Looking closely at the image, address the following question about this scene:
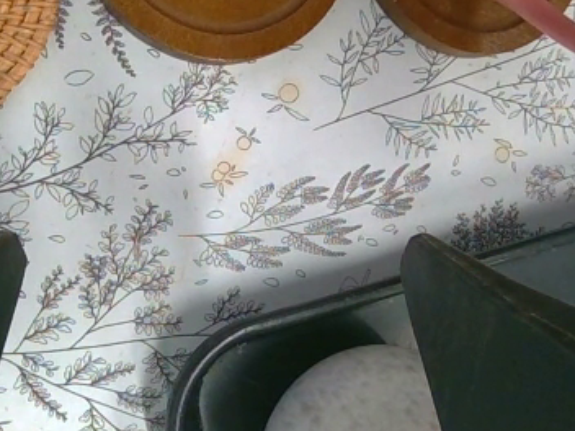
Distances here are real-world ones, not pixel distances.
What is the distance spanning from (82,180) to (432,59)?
0.157m

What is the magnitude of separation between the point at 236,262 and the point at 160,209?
37mm

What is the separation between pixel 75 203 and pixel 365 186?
119 mm

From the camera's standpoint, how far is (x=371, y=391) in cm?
22.2

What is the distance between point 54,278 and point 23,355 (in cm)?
3.0

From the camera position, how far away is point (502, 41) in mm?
275

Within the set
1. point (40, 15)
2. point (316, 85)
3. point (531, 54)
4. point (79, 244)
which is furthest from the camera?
point (531, 54)

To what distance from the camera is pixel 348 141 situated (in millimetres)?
268

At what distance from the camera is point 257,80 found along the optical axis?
25.0 centimetres

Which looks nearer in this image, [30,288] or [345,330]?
[30,288]

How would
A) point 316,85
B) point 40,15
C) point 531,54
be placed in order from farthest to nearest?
point 531,54 > point 316,85 > point 40,15

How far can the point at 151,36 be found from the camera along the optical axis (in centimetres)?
22.3

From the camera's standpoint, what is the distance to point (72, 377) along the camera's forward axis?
9.34 inches

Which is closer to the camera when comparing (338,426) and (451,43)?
(338,426)

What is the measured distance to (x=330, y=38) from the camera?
10.22 inches

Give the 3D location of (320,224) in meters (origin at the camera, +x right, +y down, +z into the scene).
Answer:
(0.013, 0.003, 0.268)

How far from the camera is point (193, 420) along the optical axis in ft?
0.814

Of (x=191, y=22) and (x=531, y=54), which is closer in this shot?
(x=191, y=22)

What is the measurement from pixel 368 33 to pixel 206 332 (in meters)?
0.140

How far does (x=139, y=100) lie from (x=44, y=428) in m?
0.128

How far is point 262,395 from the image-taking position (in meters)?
0.264

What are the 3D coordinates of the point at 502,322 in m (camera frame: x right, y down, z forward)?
(0.033, 0.016, 0.103)

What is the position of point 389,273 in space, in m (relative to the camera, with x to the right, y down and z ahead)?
(0.043, 0.024, 0.282)
